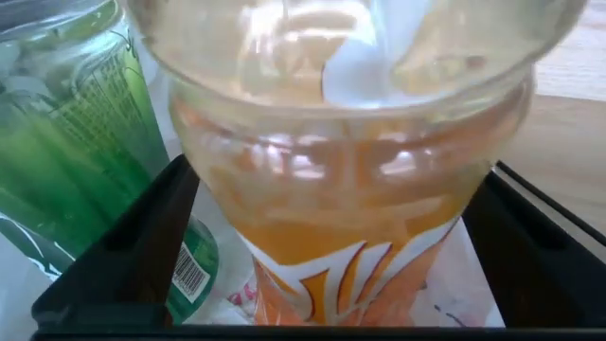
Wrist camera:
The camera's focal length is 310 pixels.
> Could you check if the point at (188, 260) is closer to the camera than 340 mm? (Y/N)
Y
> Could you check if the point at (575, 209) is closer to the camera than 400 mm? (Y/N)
Y
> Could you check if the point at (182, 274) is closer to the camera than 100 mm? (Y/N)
N
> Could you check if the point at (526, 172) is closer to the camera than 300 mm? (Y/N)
Y
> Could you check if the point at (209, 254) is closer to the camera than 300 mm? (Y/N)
Y
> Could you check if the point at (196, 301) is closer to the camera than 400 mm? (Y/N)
Y
